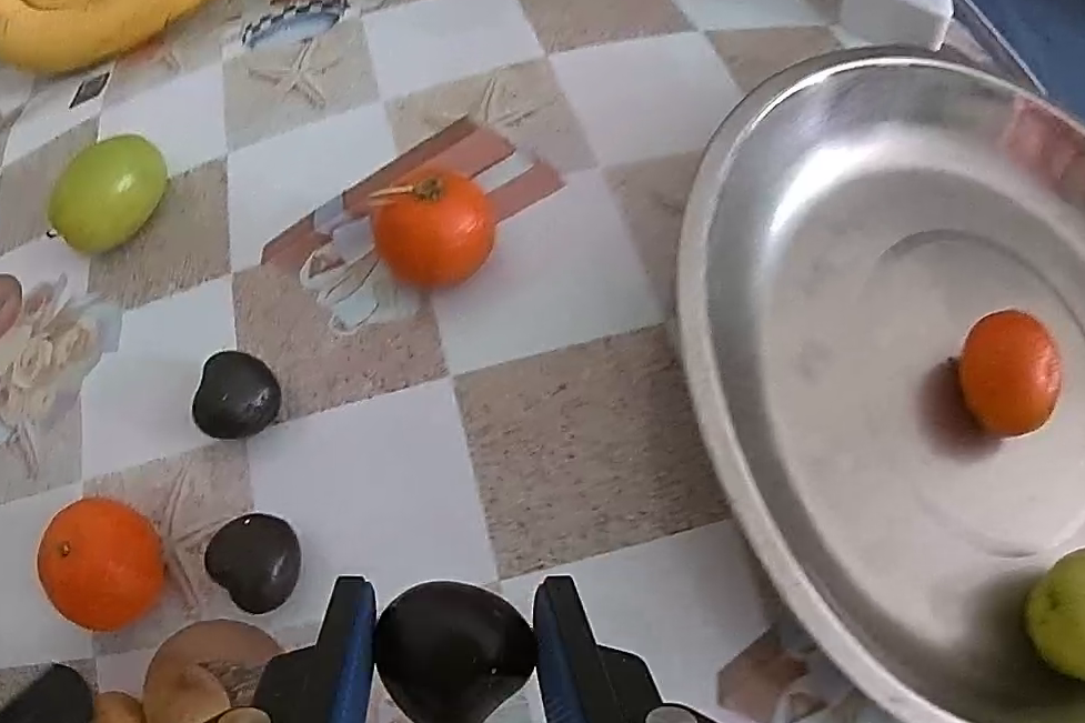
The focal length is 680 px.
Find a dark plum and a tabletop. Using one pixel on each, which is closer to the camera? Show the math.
Dark plum: at (456, 669), depth ≈ 11.1 cm
Tabletop: at (560, 424), depth ≈ 19.0 cm
Depths: 11.1 < 19.0
Closer: dark plum
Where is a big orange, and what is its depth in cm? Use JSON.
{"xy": [101, 562], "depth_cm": 16.9}
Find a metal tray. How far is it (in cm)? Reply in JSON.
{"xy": [715, 282], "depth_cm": 16.7}
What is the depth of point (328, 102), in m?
0.25
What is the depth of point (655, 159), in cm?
21.5
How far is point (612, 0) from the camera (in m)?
0.24
